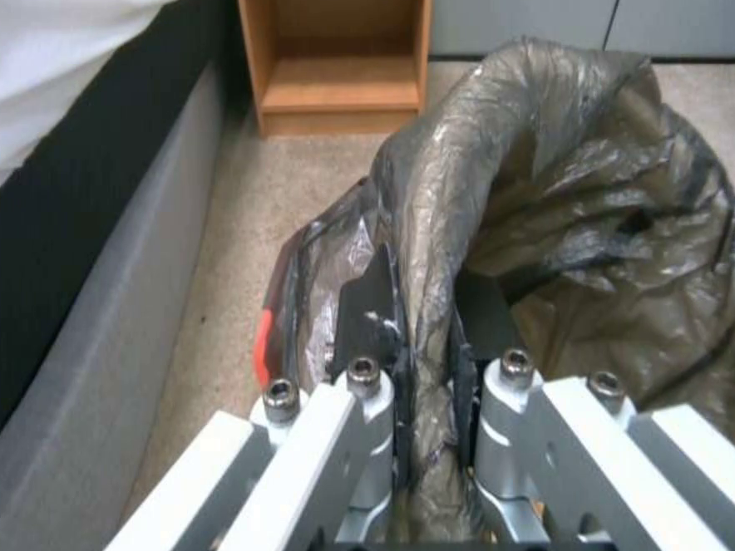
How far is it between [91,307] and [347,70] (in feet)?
2.493

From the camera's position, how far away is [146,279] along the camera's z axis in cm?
56.4

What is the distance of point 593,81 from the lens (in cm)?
16.1

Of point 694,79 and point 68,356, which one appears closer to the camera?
point 68,356

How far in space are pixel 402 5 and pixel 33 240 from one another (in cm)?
98.1

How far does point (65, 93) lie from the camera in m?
0.396

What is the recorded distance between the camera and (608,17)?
1.130m

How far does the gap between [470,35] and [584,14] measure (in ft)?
1.014

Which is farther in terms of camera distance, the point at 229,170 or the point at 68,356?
the point at 229,170

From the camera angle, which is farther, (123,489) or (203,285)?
(203,285)

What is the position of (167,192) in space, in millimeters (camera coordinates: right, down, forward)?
(-312, -97, 626)

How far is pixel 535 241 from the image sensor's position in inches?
7.89

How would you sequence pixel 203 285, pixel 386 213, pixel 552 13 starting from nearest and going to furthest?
pixel 386 213, pixel 203 285, pixel 552 13

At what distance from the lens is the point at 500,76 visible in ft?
0.491

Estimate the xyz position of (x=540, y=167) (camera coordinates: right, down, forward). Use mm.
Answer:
(72, -34, 170)

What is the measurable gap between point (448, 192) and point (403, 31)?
1.125m

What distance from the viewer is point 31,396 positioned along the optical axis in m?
0.394

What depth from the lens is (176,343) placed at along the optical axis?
663mm

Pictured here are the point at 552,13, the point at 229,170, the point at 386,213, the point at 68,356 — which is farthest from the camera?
the point at 552,13

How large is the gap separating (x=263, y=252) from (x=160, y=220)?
0.684 ft

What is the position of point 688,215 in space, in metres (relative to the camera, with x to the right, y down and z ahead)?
(0.156, -0.022, 0.199)

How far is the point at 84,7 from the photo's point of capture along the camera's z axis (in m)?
0.419

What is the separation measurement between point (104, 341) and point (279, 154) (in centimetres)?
56.6
